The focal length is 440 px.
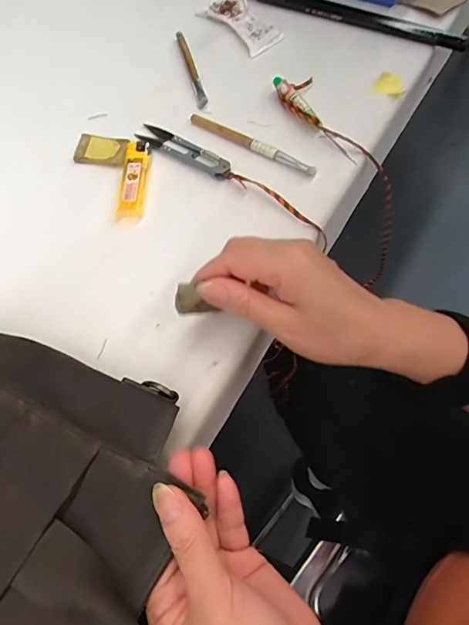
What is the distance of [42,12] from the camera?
520mm

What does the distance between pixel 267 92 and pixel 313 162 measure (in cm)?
9.3

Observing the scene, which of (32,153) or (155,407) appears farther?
(32,153)

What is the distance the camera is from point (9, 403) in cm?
23.6

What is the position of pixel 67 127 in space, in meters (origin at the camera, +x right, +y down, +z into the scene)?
(-0.162, -0.179, 0.422)

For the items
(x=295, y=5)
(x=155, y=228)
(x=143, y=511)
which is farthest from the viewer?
(x=295, y=5)

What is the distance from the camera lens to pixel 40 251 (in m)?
0.362

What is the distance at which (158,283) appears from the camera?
13.47 inches

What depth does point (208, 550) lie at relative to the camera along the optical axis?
225 millimetres

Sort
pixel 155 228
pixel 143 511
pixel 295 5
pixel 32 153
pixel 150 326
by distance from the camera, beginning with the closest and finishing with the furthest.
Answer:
pixel 143 511 → pixel 150 326 → pixel 155 228 → pixel 32 153 → pixel 295 5

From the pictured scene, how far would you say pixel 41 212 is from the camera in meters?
0.378

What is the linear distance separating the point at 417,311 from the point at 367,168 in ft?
0.547

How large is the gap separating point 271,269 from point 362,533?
0.345 meters

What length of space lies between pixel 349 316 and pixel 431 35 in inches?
14.05

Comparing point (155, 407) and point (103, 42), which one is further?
point (103, 42)

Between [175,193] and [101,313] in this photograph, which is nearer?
[101,313]

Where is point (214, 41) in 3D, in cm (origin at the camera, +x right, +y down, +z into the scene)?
(-2.1, -28.5, 45.7)

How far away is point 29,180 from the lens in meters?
0.392

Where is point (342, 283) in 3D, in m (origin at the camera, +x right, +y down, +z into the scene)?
(0.067, -0.018, 0.268)

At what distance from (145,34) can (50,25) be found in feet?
0.409

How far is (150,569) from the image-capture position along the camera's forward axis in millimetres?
236

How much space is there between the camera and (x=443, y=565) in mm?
353

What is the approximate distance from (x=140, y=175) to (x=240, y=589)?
314 millimetres
